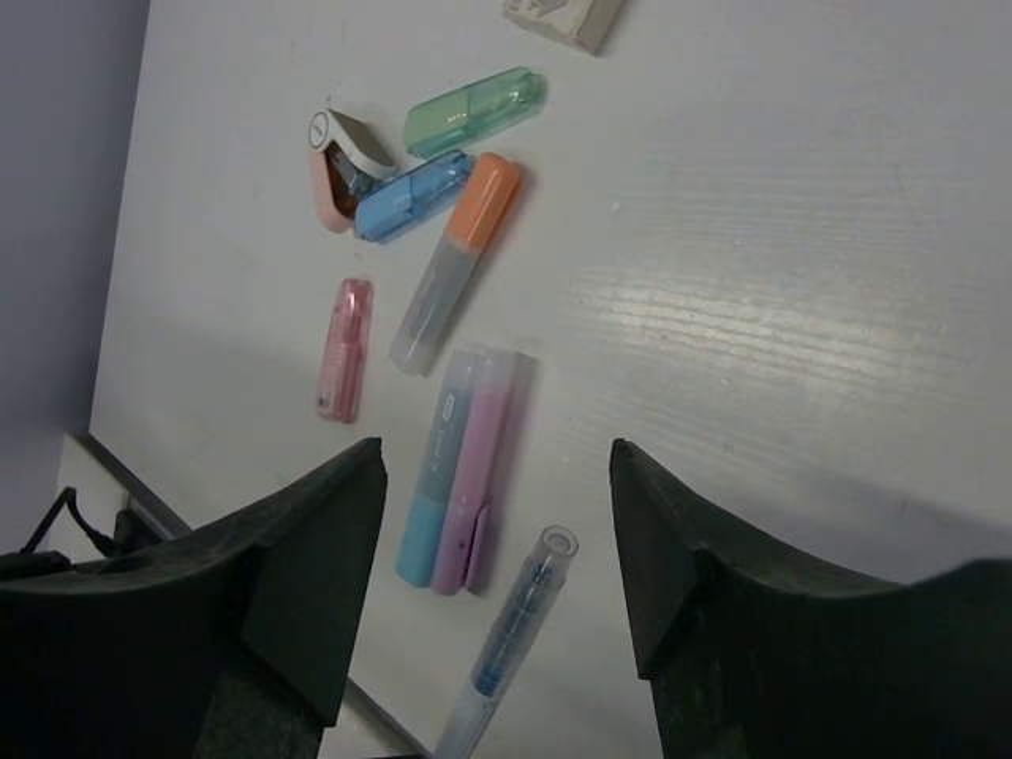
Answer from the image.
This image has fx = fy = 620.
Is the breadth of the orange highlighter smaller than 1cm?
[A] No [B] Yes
A
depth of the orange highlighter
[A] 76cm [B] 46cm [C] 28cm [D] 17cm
C
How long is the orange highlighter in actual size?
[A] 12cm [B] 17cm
A
